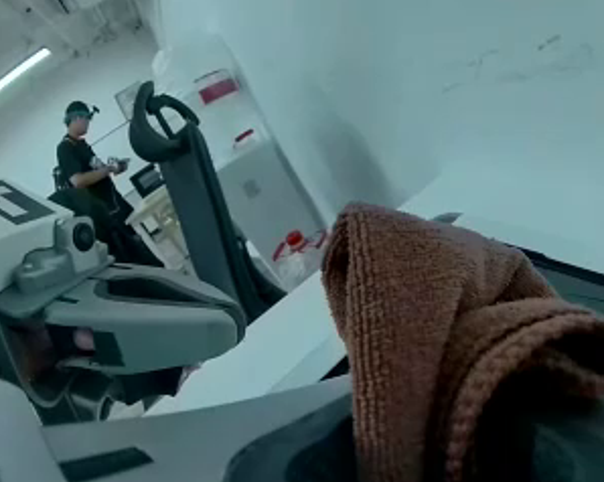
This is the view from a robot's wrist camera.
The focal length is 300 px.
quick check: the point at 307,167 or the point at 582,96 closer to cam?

point at 582,96

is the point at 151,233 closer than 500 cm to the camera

Yep

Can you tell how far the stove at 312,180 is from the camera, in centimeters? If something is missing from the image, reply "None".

None

